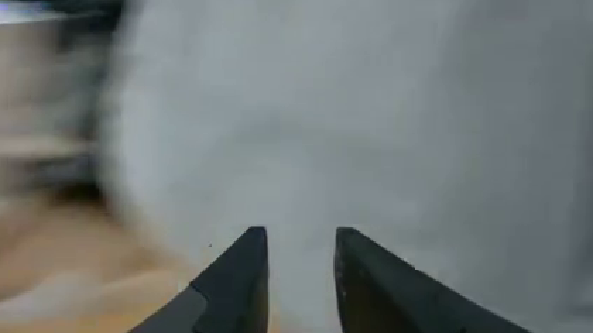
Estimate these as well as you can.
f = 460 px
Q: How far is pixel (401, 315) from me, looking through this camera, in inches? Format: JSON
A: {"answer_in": 2.7}
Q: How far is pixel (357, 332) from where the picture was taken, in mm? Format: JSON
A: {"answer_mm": 89}
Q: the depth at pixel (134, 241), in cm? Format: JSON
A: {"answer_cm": 51.2}
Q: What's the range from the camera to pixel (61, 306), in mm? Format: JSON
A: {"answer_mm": 354}
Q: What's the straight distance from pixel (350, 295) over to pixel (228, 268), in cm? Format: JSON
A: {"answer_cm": 2.8}
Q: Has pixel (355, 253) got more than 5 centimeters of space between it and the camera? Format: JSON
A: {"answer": true}
